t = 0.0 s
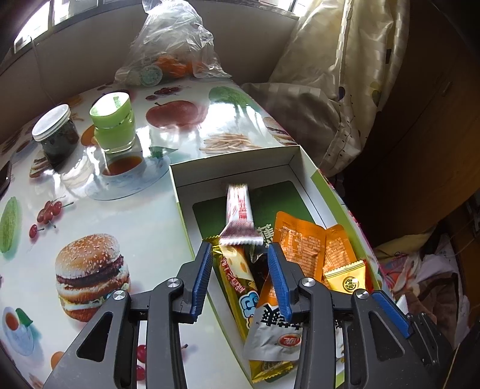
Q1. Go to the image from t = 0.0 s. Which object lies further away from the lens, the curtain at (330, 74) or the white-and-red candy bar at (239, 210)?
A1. the curtain

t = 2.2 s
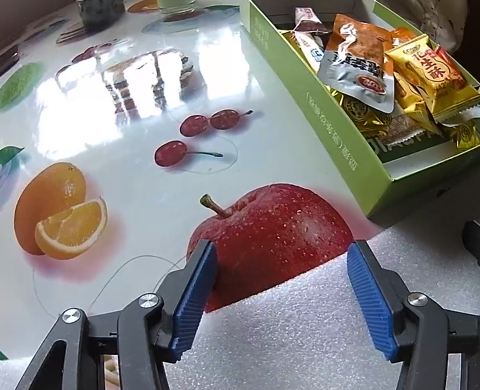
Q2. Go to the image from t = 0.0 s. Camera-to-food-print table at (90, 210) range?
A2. 14.9 cm

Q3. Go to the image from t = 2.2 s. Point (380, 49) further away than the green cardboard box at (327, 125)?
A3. yes

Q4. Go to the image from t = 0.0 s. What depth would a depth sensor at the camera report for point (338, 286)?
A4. 12.0 cm

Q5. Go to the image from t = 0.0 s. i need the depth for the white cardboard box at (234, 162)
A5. 18.0 cm

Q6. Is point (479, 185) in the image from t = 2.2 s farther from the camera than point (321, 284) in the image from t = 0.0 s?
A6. yes

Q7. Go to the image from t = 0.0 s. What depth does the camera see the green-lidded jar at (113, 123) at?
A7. 15.5 cm

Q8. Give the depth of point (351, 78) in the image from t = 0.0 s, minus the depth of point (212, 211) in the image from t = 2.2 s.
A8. 20.4 cm

